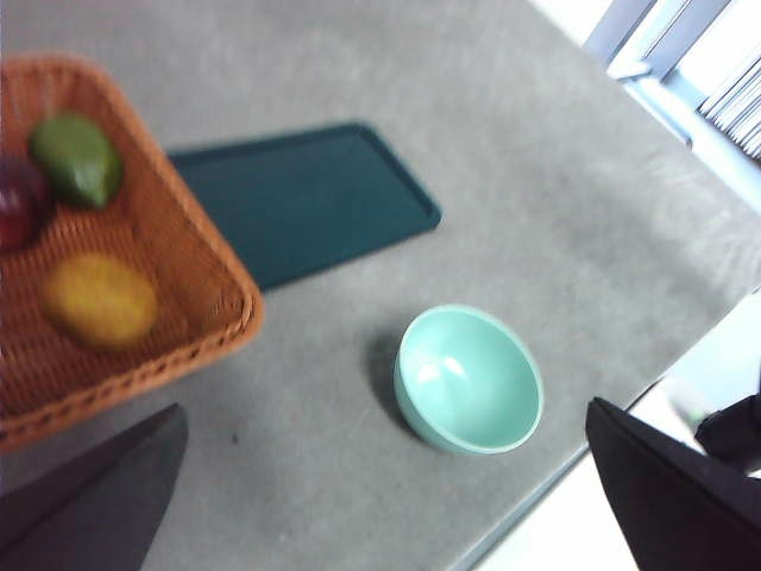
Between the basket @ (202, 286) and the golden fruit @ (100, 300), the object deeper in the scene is the basket.
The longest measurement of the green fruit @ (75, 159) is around 3 inches.
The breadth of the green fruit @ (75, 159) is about 2 inches.
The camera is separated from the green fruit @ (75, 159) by 15 inches.
